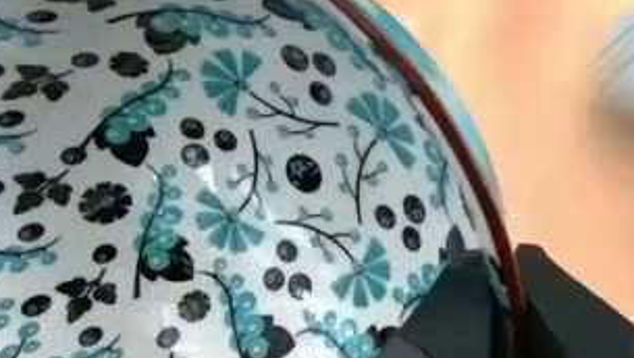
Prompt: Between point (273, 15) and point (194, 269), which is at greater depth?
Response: Point (194, 269), I'd say.

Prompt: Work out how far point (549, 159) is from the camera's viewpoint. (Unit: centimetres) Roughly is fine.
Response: 57 cm.

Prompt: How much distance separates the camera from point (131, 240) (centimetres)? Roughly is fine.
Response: 16 cm, roughly.

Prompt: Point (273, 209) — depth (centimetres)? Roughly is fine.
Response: Estimated at 16 cm.

